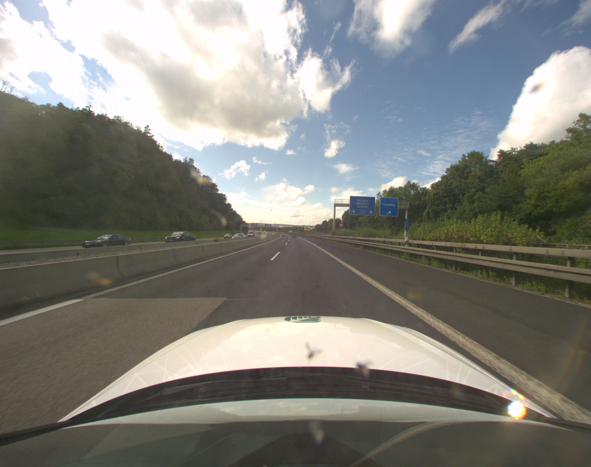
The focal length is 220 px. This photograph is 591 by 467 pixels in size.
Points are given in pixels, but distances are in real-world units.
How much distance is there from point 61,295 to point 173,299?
10.5ft

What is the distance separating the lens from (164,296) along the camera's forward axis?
5494 mm

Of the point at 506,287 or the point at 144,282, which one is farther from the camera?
the point at 144,282

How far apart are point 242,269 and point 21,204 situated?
180 ft

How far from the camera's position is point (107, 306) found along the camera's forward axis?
479 cm

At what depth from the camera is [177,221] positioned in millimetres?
79563

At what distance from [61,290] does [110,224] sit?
5905 centimetres

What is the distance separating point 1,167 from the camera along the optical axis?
36558 mm

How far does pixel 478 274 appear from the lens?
8350 millimetres

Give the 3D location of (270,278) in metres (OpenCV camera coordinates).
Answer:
(-0.99, 1.57, 7.60)

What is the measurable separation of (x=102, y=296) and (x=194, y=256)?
301 inches

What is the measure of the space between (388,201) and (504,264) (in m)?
43.2

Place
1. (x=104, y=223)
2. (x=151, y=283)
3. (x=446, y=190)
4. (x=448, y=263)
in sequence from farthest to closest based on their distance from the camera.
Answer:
(x=104, y=223)
(x=446, y=190)
(x=448, y=263)
(x=151, y=283)

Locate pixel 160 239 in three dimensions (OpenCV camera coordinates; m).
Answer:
(-29.62, 1.65, 47.03)

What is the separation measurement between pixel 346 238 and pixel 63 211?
51.0 metres

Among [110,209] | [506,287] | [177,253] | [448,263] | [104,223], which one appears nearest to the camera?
[506,287]

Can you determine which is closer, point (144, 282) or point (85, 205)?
point (144, 282)

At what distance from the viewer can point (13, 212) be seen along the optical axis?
1471 inches

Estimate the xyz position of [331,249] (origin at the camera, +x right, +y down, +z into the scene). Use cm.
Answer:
(293, 159, 2032)

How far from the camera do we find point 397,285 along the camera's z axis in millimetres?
6328

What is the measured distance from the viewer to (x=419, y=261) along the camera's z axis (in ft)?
38.9

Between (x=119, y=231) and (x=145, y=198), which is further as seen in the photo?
(x=145, y=198)

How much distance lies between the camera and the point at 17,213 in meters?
37.5
